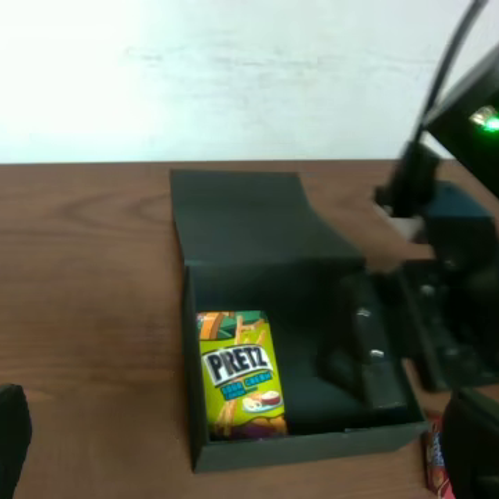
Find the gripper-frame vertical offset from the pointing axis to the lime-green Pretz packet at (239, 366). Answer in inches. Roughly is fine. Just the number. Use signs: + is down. 9
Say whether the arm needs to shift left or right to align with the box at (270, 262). right
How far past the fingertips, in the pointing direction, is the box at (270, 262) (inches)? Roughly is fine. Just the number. 14
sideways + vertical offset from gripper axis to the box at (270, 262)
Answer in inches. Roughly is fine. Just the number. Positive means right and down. (2, 6)
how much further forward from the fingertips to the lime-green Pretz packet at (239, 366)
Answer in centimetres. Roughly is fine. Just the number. 28
